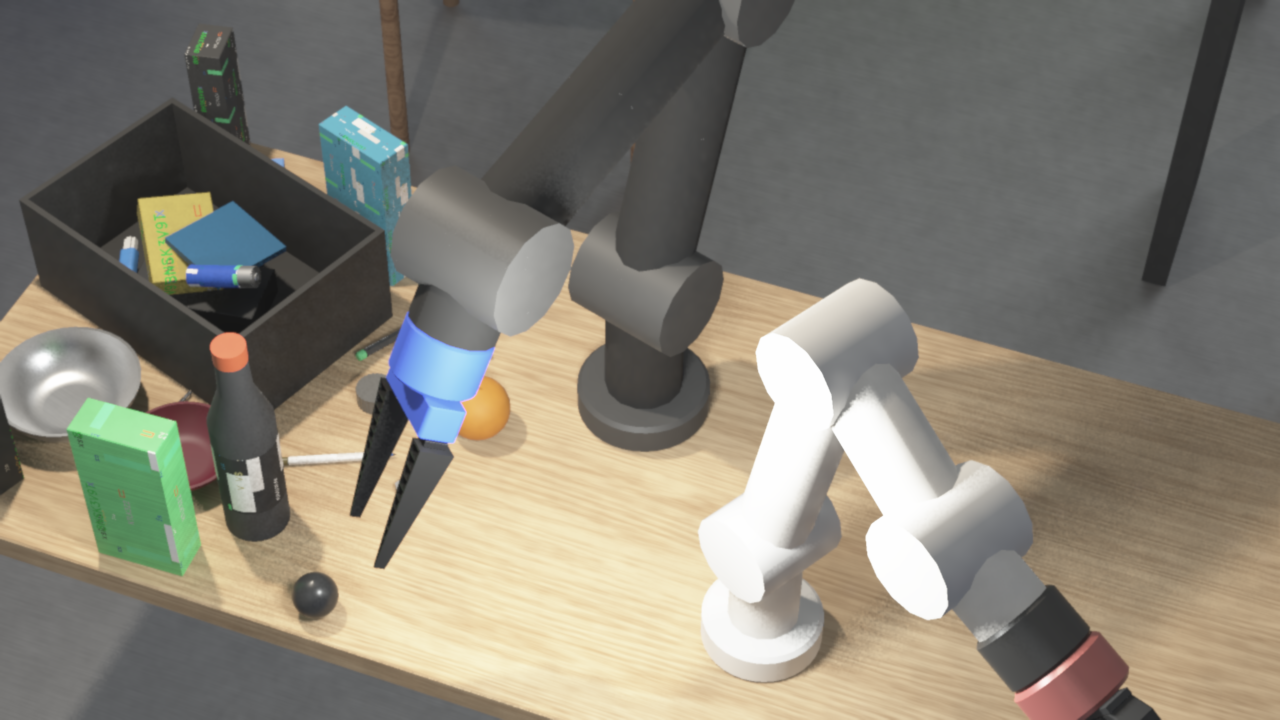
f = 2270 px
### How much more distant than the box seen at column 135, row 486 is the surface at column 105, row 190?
0.32 metres.

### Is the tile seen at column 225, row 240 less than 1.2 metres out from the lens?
No.

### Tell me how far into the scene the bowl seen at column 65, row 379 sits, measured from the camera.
2.21 metres.

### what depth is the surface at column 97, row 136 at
3.60 metres.

